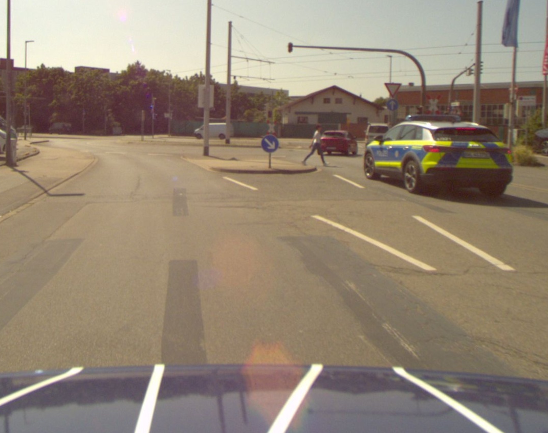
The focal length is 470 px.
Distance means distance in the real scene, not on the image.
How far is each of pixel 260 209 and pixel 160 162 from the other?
42.0ft

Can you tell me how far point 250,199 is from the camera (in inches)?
415

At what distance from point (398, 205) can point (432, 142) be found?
5.52 feet

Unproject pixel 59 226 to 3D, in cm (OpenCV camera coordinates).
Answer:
(-381, 22, 778)

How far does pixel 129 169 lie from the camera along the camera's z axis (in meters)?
17.2

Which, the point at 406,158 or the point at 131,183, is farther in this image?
the point at 131,183

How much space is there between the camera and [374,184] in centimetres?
1372

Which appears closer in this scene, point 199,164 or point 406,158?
point 406,158

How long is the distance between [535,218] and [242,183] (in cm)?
641

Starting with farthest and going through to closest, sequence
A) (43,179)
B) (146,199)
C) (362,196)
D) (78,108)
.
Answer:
(78,108) > (43,179) > (362,196) > (146,199)

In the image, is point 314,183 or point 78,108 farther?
point 78,108

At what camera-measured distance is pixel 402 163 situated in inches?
457

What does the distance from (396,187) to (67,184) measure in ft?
29.8

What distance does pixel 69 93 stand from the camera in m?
66.4

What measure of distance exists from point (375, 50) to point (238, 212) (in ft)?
77.1

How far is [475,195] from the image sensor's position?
1243 cm

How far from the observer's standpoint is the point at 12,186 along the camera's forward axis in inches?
436

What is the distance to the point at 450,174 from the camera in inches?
410

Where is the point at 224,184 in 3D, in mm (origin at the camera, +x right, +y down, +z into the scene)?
(-1430, -854, 12808)

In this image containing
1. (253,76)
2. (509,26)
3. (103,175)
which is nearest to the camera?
(103,175)

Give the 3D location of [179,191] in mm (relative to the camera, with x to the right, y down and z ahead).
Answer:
(-2387, -601, 11474)

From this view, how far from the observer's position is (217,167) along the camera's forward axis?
57.7 feet

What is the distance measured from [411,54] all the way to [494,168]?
21068 mm
